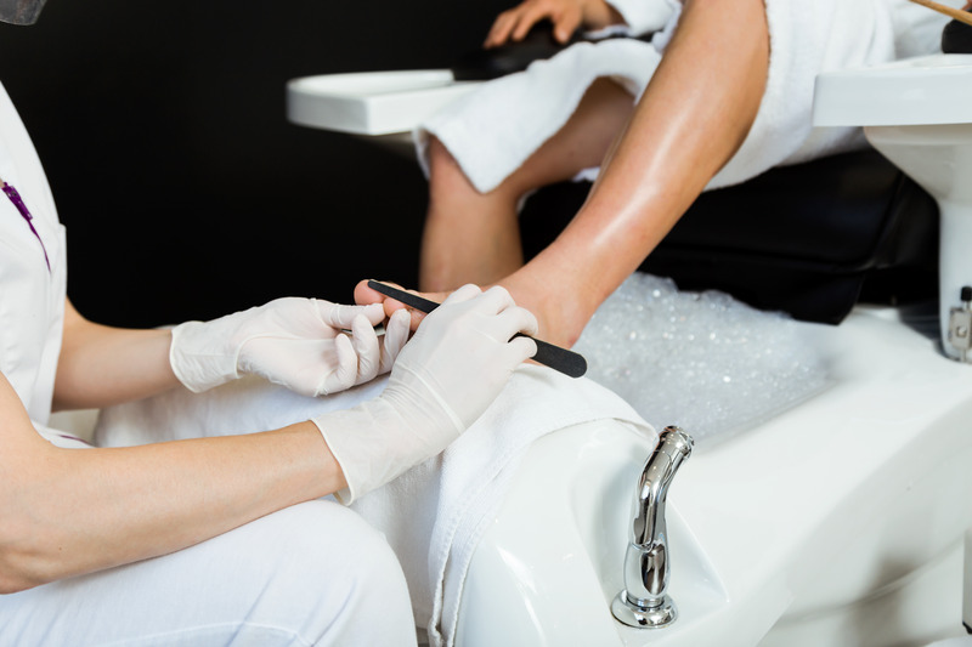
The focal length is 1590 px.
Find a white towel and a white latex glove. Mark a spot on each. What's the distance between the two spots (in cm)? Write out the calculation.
White towel: pixel (425, 492), depth ≈ 115.6 cm
White latex glove: pixel (288, 346), depth ≈ 125.7 cm
Difference in the image plane ≈ 15.3 cm
Depth difference = 125.7 − 115.6 = 10.1 cm
Total distance = √(difference in the image plane² + depth difference²) = √(15.3² + 10.1²) = 18.3 cm
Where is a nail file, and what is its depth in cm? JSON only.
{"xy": [543, 348], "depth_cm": 119.8}
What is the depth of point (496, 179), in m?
1.593
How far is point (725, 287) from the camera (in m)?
1.601
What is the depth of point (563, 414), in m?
1.156
